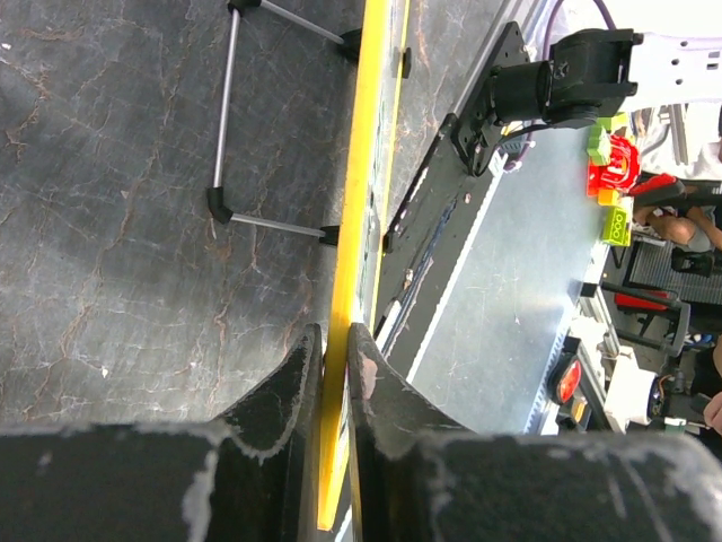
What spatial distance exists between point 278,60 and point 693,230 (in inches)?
154.49

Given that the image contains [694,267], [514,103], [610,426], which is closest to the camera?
[514,103]

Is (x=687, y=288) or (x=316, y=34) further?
(x=687, y=288)

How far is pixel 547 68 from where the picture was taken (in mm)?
517

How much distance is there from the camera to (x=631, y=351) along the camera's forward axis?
3.453ft

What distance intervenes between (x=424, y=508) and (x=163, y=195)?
302mm

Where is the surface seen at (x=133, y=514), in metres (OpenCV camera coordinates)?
(-0.015, 0.016, 0.031)

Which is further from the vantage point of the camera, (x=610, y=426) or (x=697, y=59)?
(x=610, y=426)

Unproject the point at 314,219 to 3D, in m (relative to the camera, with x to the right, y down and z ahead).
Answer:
(-0.039, -0.042, 0.396)

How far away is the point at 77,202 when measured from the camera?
261 millimetres

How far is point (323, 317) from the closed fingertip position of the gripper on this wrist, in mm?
268

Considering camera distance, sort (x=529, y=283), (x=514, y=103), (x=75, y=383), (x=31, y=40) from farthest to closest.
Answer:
(x=529, y=283) > (x=514, y=103) > (x=75, y=383) > (x=31, y=40)

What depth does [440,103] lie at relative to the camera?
1.686 ft

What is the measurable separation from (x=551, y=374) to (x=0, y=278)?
785 millimetres

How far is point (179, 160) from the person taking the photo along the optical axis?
30.3 centimetres

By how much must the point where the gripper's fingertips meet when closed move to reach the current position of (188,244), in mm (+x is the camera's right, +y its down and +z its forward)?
(-104, -37, 165)

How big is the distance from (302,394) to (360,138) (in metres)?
0.076

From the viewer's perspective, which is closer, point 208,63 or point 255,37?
point 208,63

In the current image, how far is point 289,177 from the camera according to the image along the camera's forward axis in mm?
371

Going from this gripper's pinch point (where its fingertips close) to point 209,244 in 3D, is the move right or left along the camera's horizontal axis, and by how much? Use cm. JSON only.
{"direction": "left", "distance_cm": 9.4}

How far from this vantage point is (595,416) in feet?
3.275

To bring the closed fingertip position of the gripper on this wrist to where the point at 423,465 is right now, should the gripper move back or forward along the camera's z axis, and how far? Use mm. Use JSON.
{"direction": "back", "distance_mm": 116}

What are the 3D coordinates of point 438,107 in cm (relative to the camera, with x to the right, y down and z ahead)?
(8.0, -17.0, 51.2)

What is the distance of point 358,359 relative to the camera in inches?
4.34

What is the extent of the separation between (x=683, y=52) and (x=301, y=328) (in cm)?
42.2

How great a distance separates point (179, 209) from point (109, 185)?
0.045 m

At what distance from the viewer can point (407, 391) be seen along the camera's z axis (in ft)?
0.306
